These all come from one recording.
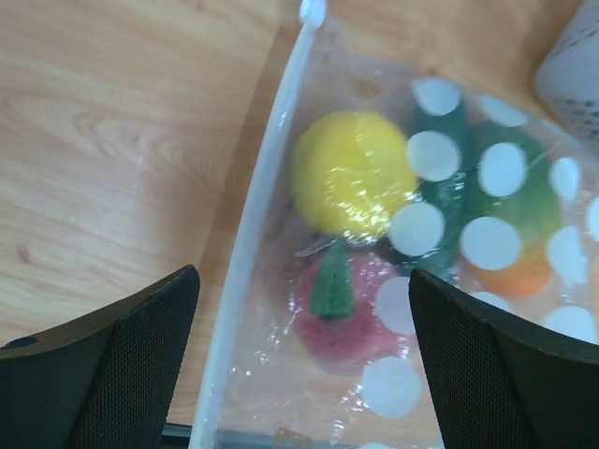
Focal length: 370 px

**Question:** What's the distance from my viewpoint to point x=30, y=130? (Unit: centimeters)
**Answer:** 19.0

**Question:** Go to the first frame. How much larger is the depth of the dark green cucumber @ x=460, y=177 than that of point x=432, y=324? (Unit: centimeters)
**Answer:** 7.3

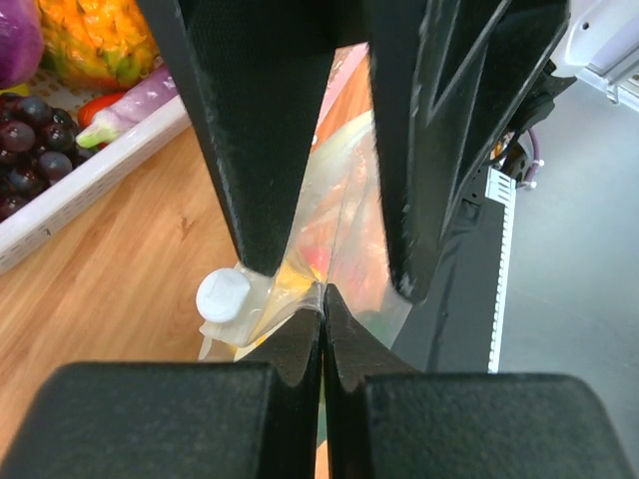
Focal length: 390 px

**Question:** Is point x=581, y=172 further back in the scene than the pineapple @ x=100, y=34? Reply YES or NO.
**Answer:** YES

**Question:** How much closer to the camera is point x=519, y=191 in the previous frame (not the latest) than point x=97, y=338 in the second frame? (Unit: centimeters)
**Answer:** 10.6

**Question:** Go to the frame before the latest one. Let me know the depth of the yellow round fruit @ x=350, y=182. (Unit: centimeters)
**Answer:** 18.8

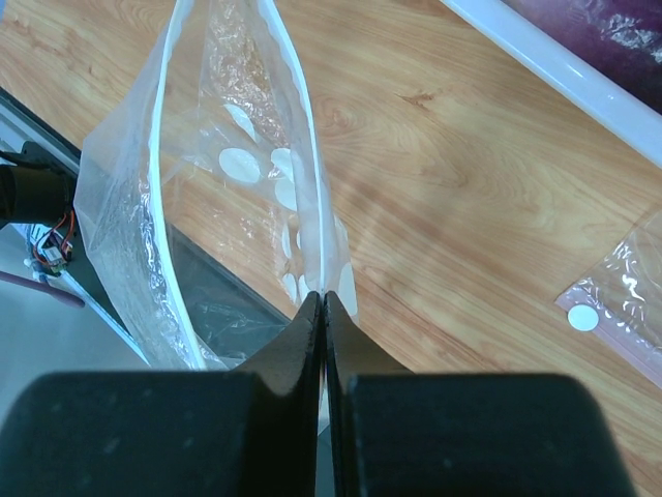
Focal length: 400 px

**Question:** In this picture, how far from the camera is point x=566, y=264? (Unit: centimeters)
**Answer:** 25.1

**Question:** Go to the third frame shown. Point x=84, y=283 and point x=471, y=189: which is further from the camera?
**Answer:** point x=84, y=283

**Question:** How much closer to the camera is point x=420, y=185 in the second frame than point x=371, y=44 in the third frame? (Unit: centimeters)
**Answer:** 23.7

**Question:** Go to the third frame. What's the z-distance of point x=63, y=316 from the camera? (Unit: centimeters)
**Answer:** 48.1

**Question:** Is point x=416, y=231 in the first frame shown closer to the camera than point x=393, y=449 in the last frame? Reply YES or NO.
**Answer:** NO

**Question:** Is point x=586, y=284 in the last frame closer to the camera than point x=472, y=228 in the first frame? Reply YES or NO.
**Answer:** NO

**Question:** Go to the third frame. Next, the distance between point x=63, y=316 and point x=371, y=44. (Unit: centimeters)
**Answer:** 46.1

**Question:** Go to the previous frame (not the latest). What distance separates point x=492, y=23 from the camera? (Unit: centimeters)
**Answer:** 7.7

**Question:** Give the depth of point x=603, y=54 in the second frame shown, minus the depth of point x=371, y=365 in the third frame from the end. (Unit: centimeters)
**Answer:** 49.1

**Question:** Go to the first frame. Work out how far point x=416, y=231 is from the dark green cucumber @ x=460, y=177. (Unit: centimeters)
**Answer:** 3.8

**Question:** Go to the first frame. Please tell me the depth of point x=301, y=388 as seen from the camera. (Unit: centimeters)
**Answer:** 26.3

